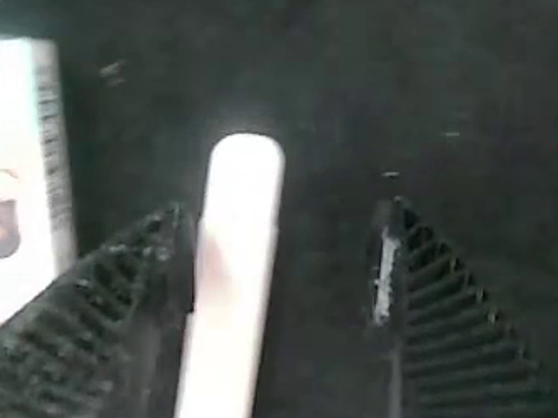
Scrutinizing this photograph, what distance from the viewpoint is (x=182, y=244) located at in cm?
12.2

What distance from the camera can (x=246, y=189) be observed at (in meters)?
0.130

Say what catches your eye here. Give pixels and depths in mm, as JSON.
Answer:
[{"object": "white stick", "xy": [233, 244], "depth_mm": 129}, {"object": "small box", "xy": [0, 174], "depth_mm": 122}]

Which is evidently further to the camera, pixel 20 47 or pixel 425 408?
pixel 20 47

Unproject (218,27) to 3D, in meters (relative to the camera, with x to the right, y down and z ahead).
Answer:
(-0.011, -0.032, 0.133)

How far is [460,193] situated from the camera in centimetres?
13.9

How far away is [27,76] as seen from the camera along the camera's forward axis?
120 mm

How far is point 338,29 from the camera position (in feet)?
0.438

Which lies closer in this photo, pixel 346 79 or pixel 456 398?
pixel 456 398

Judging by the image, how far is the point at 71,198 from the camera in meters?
0.136

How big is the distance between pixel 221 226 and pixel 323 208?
0.82 inches

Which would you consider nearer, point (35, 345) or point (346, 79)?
point (35, 345)

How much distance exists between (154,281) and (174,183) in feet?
0.096

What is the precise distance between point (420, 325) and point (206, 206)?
50 millimetres

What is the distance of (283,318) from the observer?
0.144 m

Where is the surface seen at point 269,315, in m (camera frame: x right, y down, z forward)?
(-0.002, 0.020, 0.144)

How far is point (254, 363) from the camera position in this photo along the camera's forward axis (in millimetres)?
132

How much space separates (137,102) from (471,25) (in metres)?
0.061
